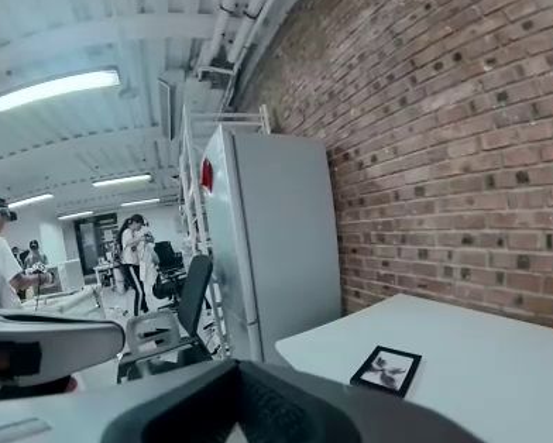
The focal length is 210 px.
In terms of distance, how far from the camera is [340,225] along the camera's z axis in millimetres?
1140

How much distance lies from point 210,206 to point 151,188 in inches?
130.22

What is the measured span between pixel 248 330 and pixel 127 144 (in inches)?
138.84

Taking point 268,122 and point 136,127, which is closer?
point 268,122

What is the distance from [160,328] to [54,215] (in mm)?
4261

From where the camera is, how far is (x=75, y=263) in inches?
49.84

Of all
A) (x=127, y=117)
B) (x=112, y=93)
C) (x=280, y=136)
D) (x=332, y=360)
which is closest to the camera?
(x=332, y=360)

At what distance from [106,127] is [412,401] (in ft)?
12.63

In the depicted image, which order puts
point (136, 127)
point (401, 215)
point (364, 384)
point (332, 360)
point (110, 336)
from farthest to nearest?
point (136, 127) > point (401, 215) > point (332, 360) > point (364, 384) > point (110, 336)

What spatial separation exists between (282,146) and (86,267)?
13.933ft

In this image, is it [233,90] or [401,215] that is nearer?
[401,215]

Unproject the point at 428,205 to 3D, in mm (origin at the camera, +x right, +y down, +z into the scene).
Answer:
(554, -74, 724)

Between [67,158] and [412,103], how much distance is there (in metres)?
4.53

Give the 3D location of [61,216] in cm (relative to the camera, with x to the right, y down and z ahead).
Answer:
(-411.6, -28.0, 290.5)

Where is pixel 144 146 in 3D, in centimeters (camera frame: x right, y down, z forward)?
(-219.6, -138.1, 318.9)

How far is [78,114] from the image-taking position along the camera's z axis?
1.95 metres

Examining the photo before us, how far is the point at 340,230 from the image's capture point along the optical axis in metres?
1.15

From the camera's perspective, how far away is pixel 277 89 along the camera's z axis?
4.948 feet

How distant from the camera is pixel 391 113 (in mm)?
804

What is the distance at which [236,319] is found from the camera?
0.96m

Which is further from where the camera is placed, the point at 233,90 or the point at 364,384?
the point at 233,90

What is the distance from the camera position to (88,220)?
3.06 meters

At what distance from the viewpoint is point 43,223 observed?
2.72 metres
